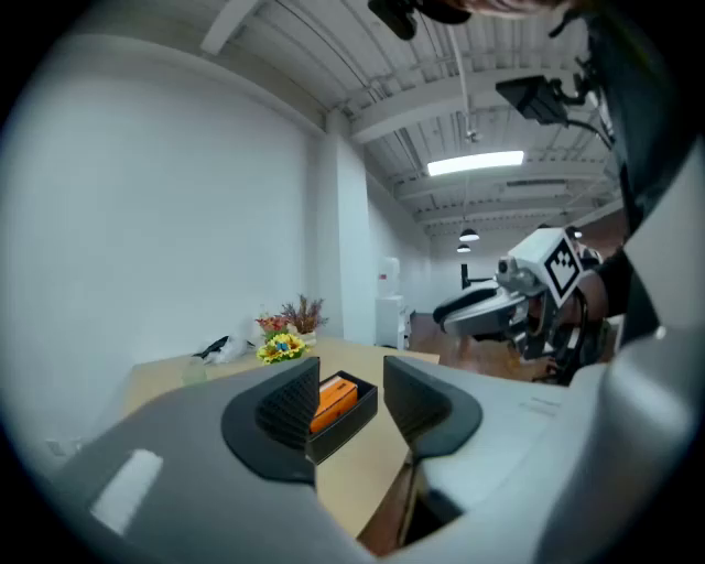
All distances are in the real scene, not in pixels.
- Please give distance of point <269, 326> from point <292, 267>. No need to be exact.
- 0.6 metres
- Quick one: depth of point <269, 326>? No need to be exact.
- 0.7 metres
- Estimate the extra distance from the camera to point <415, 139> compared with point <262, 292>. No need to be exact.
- 1.1 metres
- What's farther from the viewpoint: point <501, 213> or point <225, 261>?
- point <501, 213>
